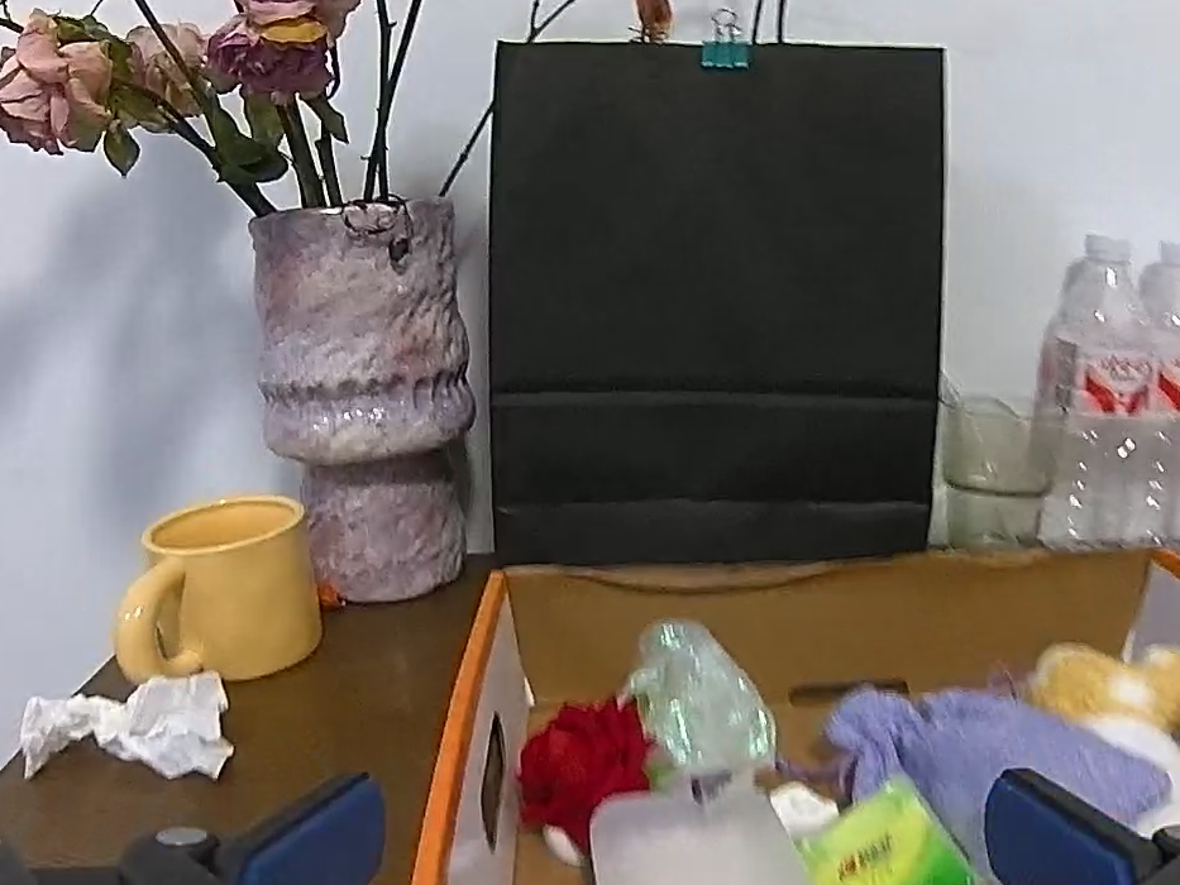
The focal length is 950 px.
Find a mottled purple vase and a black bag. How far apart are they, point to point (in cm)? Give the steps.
Mottled purple vase: at (364, 335), depth ≈ 49.8 cm
Black bag: at (716, 256), depth ≈ 50.3 cm
Difference across the image ≈ 20.0 cm
Depth difference = 50.3 - 49.8 = 0.5 cm
Straight-line distance = √(difference across the image² + depth difference²) = √(20.0² + 0.5²) = 20.0 cm
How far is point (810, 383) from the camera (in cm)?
52.3
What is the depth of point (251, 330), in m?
0.617
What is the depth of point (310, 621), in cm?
49.5
